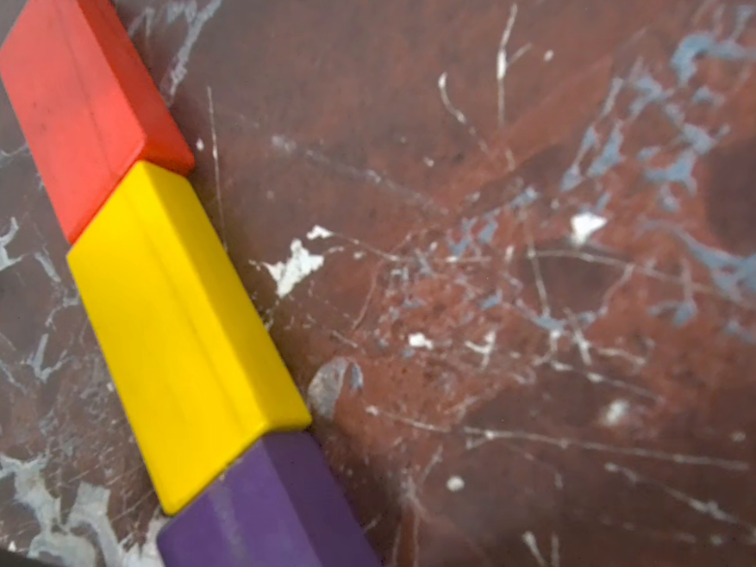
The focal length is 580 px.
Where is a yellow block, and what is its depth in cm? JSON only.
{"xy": [196, 364], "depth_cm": 10.4}
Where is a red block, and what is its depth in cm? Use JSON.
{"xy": [92, 112], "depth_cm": 12.4}
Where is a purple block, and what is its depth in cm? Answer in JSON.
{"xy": [270, 561], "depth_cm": 9.1}
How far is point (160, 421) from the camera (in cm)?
10.7
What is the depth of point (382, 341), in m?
0.101
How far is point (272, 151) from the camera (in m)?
0.116
